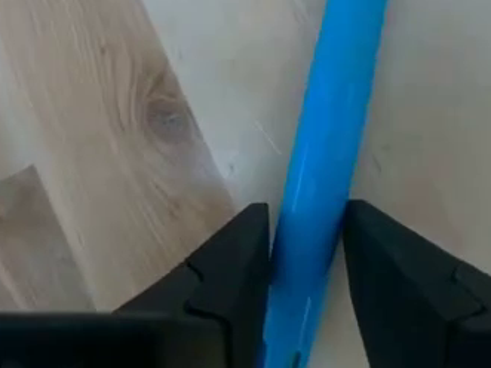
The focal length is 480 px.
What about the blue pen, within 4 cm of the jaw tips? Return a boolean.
True

